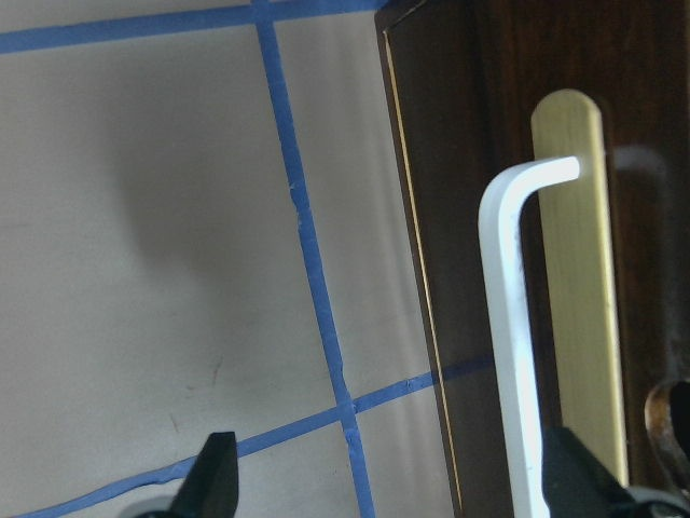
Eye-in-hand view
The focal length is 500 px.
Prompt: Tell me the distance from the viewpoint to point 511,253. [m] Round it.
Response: 0.16 metres

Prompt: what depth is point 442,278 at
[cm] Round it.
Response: 29 centimetres

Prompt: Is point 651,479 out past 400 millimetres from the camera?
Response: no

